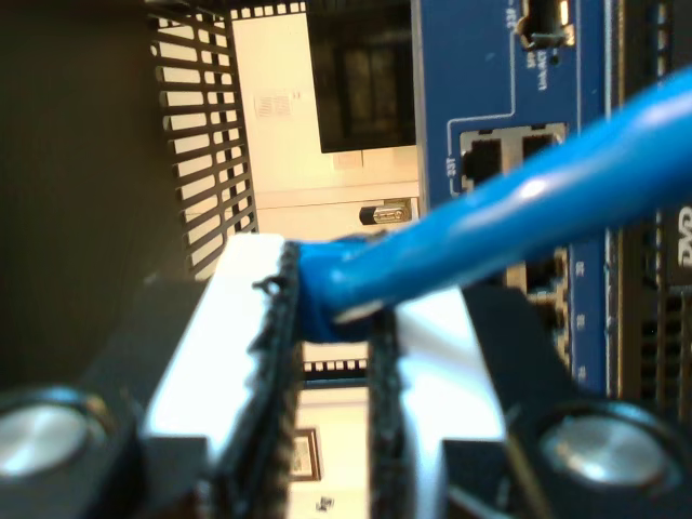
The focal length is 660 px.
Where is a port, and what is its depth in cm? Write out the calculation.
Position in the image: (544, 27)
Edge pixels: (517, 25), (572, 25)
Span in pixels = 572 - 517 = 55 px
Real span ≈ 1.3 cm
Depth = focal length × real span / span in pixels = 660 × 1.3 / 55 = 15.6 cm
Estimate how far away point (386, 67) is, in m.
2.69
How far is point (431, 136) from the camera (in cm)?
17.0
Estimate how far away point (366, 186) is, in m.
2.85
